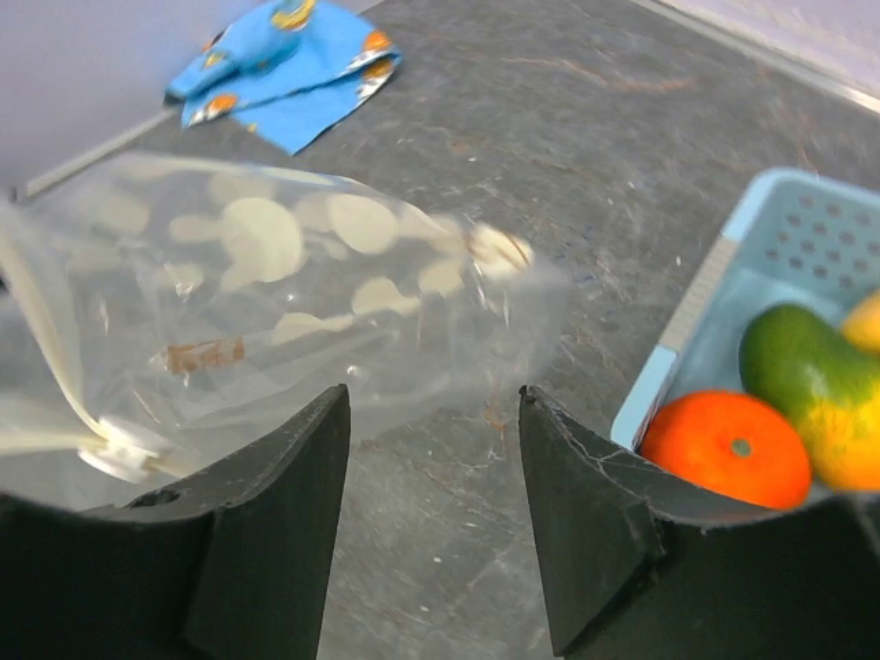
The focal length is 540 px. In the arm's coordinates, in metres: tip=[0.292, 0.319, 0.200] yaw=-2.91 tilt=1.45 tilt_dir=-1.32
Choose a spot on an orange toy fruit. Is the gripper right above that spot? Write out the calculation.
Orange toy fruit: pixel (722, 440)
Where the gripper would land: (468, 532)
Error right in the image ≈ 0.127 m
Error up in the image ≈ 0.026 m
Image right, in the arm's axes = (cos(yaw), sin(yaw)) = (cos(-2.91), sin(-2.91)) = (-0.973, -0.230)
Image up, in the arm's axes = (-sin(yaw), cos(yaw)) = (0.230, -0.973)
Move = error right × image right + error up × image up = 0.127 × (-0.973, -0.230) + 0.026 × (0.230, -0.973) = (-0.118, -0.055) m
Target = tip + move = (0.292, 0.319) + (-0.118, -0.055) = (0.174, 0.264) m
Distance to move = √((-0.118)² + (-0.055)²) = 0.130 m
Lined up (within 0.02 m)? 0.130 ≥ 0.02, so no
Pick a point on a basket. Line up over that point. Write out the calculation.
Basket: pixel (799, 241)
Where the gripper would land: (468, 532)
Error right in the image ≈ 0.212 m
Error up in the image ≈ 0.155 m
Image right, in the arm's axes = (cos(yaw), sin(yaw)) = (cos(-2.91), sin(-2.91)) = (-0.973, -0.230)
Image up, in the arm's axes = (-sin(yaw), cos(yaw)) = (0.230, -0.973)
Move = error right × image right + error up × image up = 0.212 × (-0.973, -0.230) + 0.155 × (0.230, -0.973) = (-0.171, -0.200) m
Target = tip + move = (0.292, 0.319) + (-0.171, -0.200) = (0.121, 0.119) m
Distance to move = √((-0.171)² + (-0.200)²) = 0.263 m
Lined up before the move (within 0.02 m)? 0.263 ≥ 0.02, so no
